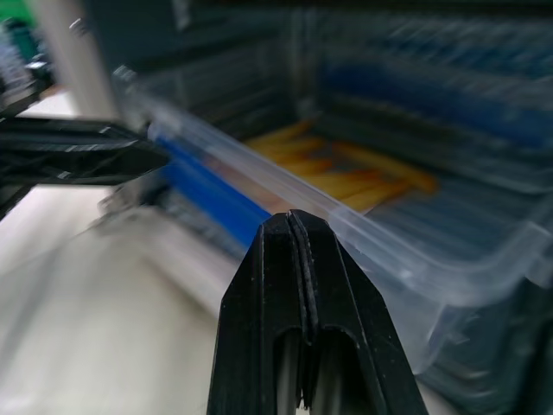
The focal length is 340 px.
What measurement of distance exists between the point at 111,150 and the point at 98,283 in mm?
143

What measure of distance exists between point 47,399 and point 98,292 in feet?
0.23

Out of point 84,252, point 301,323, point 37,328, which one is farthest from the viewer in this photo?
point 84,252

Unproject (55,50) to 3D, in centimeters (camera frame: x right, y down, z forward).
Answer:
(-10.8, -7.8, 17.1)

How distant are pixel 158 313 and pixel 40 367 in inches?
2.73

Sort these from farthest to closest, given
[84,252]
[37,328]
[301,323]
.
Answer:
[84,252], [37,328], [301,323]

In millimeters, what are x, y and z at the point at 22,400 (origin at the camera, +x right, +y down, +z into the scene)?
(-131, 104, 179)

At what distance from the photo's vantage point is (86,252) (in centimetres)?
27.3

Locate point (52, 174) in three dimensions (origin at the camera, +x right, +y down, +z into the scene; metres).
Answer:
(-0.088, -0.013, 0.136)

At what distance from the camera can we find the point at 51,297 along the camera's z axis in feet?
0.78

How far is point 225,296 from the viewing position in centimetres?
6.5

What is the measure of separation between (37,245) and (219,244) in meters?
0.20

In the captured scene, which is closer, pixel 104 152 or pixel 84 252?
pixel 104 152

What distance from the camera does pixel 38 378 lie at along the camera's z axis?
0.620 feet

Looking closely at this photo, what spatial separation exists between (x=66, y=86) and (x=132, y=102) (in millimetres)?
34

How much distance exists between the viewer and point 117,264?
25.8 cm

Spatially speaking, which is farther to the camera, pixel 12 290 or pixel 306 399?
pixel 12 290

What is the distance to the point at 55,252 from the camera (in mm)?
275

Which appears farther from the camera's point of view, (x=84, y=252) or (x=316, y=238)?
(x=84, y=252)

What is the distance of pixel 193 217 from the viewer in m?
0.22

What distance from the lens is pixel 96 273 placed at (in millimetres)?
252

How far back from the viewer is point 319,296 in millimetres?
63

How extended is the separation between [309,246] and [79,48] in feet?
0.56
